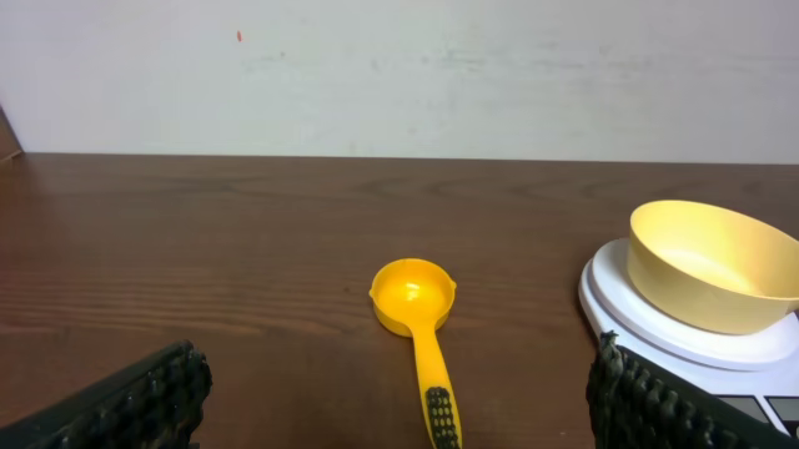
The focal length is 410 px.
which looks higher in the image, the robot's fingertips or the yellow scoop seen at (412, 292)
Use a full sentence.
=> In the image, the yellow scoop seen at (412, 292) appears higher than the robot's fingertips.
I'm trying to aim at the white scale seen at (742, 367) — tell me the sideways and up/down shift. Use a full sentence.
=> In the plane normal to the approach direction, the tool must move to align with the white scale by 0.221 m to the right and 0.125 m down.
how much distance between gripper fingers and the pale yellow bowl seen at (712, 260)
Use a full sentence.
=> The straight-line distance between the gripper tips and the pale yellow bowl is 0.345 m.
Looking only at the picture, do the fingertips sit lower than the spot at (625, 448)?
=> No.
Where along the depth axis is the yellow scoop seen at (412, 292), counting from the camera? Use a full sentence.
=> Seen from the camera, the yellow scoop seen at (412, 292) lies at a depth of 0.350 m.
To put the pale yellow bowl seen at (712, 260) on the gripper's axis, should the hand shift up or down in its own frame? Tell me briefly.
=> Shift down.
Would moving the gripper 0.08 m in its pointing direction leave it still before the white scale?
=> Yes
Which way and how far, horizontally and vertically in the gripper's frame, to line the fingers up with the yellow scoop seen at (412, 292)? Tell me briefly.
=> Go 0.009 m to the right and 0.134 m down.
